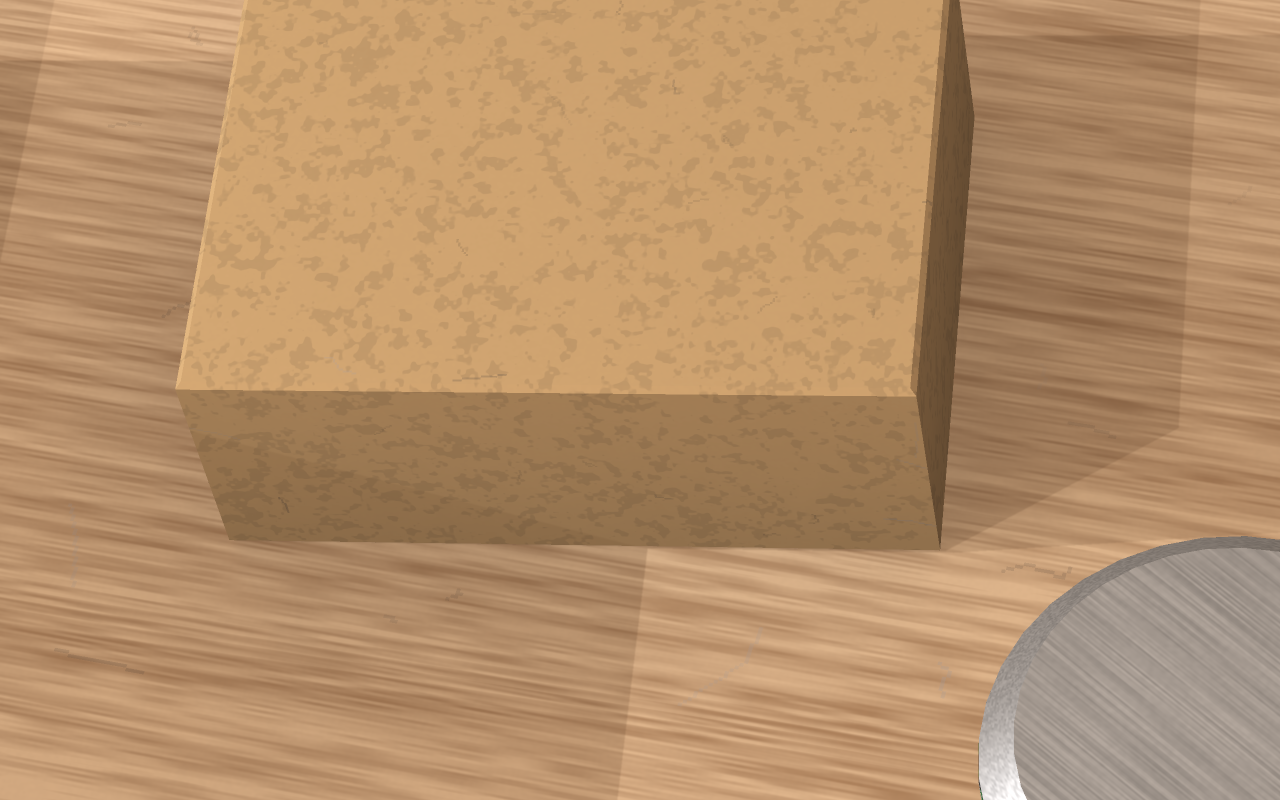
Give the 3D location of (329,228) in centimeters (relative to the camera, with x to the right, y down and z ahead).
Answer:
(-4.2, -2.3, 72.2)

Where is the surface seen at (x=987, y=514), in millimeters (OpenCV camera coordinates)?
(48, 16, 729)

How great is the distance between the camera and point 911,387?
69.5cm

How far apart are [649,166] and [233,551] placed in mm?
82

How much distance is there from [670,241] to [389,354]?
1.61 inches

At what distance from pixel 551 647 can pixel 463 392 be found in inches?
1.68

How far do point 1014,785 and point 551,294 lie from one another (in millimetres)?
176

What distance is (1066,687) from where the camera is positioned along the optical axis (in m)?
0.556

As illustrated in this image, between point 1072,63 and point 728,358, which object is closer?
point 728,358

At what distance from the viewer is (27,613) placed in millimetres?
740

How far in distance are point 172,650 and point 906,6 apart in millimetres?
135

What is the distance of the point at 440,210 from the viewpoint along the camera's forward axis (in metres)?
0.721

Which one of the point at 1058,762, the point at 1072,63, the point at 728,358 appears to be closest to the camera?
the point at 1058,762

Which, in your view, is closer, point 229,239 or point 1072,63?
point 229,239

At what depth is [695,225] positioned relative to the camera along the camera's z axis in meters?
0.714

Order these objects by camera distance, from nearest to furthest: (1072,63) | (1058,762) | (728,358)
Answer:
(1058,762)
(728,358)
(1072,63)

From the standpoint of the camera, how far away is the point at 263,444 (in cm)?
72.0

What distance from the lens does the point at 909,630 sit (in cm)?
72.0

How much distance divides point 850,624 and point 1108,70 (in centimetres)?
10.0

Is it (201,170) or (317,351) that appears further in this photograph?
(201,170)

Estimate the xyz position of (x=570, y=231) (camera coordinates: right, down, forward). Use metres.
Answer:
(-0.009, -0.023, 0.716)

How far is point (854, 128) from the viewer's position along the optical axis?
2.361 ft

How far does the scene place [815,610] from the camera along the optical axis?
72.4cm
